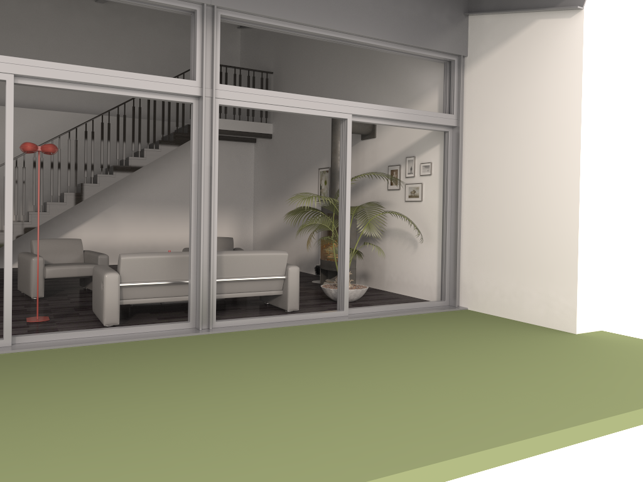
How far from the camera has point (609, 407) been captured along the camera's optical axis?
3.37 metres

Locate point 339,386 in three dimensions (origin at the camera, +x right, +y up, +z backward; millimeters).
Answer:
(118, -1107, -3675)

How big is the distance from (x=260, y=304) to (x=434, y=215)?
8.27 ft

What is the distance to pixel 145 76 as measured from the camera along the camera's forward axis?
4.97 m

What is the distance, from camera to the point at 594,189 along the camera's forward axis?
552 centimetres

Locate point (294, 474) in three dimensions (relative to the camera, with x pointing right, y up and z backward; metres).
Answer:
(-0.12, -1.12, -2.44)

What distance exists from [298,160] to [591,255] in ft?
20.5

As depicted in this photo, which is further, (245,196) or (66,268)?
(245,196)

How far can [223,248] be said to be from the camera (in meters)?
8.85

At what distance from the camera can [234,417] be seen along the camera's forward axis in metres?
3.10

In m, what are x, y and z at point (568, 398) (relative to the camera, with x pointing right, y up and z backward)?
(1.57, -1.13, -3.53)

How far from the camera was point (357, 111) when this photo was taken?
607 centimetres

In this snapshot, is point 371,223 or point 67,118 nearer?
point 371,223

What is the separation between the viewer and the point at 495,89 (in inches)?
251

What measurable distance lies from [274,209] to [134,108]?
133 inches

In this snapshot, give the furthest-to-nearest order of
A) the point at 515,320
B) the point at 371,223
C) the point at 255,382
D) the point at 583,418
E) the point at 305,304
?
the point at 371,223
the point at 305,304
the point at 515,320
the point at 255,382
the point at 583,418

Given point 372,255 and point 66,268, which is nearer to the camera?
point 66,268

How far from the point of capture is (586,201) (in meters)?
5.47

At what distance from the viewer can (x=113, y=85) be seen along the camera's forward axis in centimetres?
485

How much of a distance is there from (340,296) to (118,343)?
2382 mm

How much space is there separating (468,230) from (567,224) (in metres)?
1.37

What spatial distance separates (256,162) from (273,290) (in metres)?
6.68

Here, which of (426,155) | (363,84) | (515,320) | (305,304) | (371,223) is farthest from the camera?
(363,84)
